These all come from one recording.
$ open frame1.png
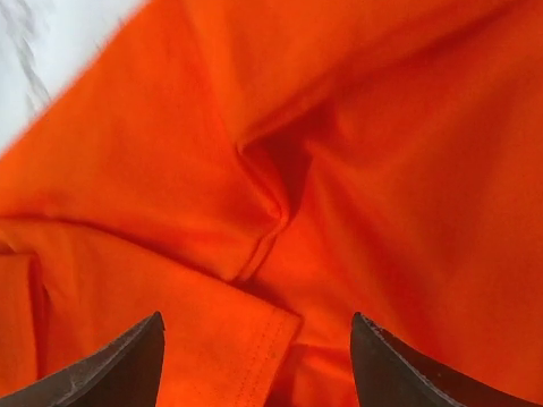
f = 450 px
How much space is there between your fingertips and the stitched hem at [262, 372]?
about 8.0 centimetres
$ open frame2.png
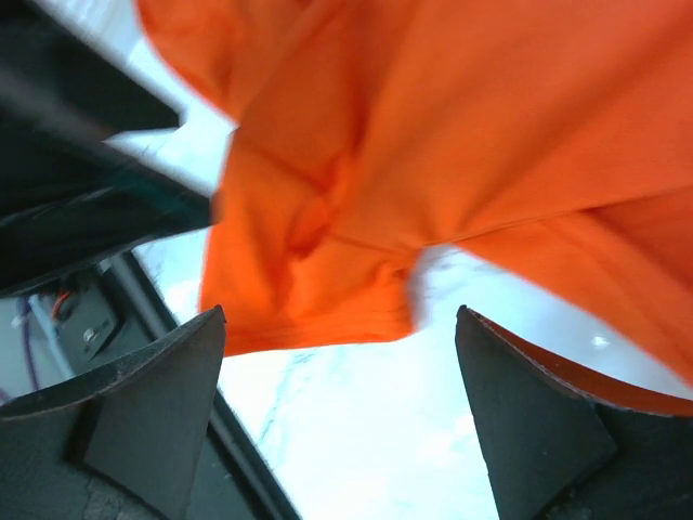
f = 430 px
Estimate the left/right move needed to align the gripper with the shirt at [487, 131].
right: 6.6 centimetres
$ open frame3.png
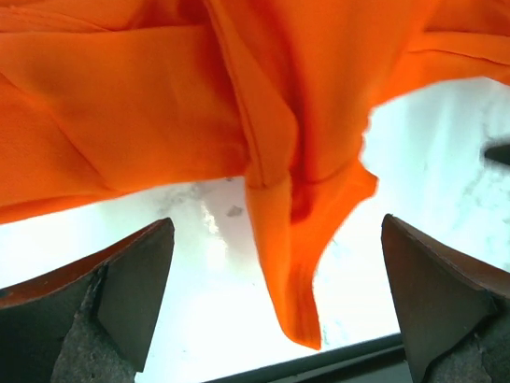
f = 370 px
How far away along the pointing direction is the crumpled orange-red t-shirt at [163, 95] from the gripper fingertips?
about 5.3 centimetres
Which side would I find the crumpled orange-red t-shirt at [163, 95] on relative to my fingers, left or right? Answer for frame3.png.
left
